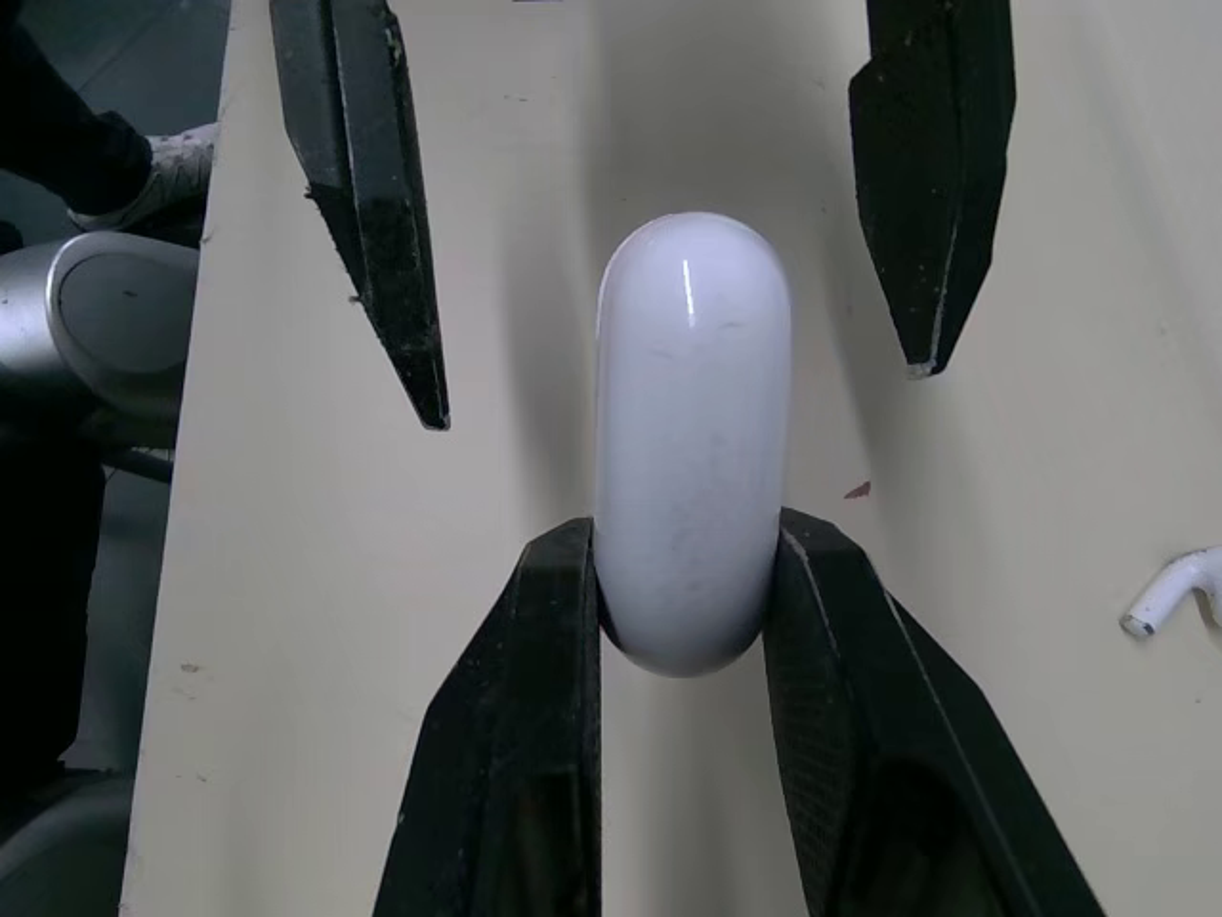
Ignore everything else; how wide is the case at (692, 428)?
About 2.0 centimetres
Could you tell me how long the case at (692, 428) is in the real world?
About 4.9 centimetres
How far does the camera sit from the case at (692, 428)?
About 7.3 centimetres
